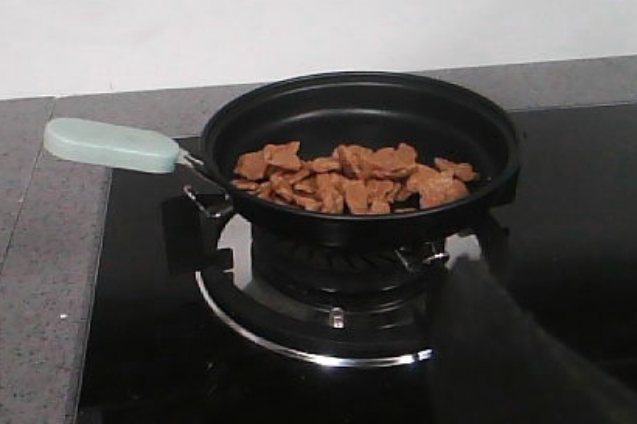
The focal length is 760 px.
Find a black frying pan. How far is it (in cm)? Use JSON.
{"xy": [370, 107], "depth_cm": 47.4}
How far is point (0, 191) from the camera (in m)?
0.551
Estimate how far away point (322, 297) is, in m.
0.397
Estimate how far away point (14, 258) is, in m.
0.480
